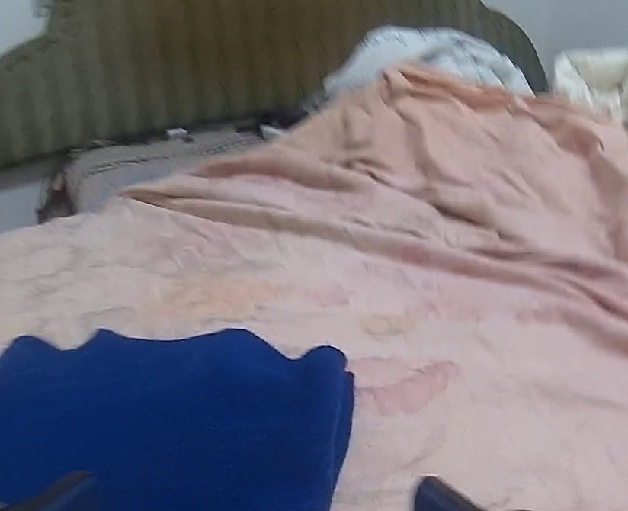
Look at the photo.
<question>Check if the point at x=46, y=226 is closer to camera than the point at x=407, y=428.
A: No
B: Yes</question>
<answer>A</answer>
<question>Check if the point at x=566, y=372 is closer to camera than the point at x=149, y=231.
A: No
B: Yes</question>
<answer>B</answer>
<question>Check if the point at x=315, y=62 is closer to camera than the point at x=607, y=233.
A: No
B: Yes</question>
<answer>A</answer>
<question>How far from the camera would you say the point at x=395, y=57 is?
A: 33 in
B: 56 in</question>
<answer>A</answer>
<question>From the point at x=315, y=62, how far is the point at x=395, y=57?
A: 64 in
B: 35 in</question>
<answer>B</answer>
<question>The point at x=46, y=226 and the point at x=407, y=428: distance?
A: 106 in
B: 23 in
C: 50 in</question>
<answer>B</answer>
